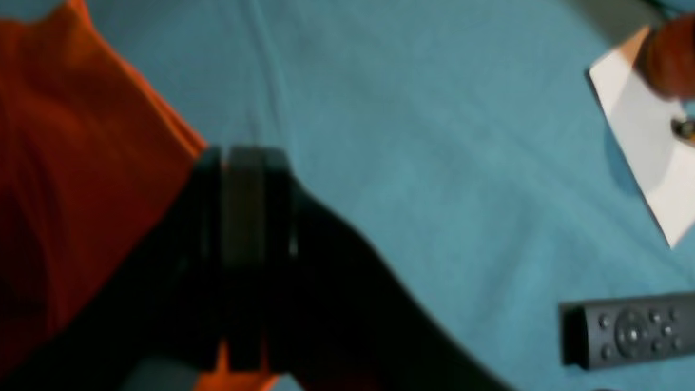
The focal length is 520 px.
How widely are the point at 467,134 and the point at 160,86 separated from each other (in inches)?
6.94

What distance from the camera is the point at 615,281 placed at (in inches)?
14.64

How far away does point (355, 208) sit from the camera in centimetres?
26.7

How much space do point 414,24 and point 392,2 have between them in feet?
0.057

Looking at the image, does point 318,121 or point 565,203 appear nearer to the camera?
point 318,121

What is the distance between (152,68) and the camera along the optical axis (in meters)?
0.215

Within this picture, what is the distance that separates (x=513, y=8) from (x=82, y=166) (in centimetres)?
27.9

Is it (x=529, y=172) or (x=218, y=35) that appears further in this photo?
(x=529, y=172)

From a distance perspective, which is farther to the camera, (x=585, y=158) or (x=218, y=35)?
(x=585, y=158)

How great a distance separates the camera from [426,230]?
292mm

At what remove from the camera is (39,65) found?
0.175m

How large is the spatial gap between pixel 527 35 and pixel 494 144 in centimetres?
7.7

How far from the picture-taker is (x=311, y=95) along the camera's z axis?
0.259m

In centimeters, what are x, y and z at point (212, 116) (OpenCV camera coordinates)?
(-6.1, -3.6, 22.9)

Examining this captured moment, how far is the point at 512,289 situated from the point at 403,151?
4.24 inches

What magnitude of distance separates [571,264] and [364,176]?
0.527ft

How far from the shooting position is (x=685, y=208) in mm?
418

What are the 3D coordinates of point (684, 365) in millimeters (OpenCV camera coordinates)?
(227, 118, 398)

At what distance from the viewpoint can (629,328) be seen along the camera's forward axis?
350 mm

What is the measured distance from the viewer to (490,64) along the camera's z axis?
329 mm

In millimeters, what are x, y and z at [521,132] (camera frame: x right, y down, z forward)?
(102, -37, 339)
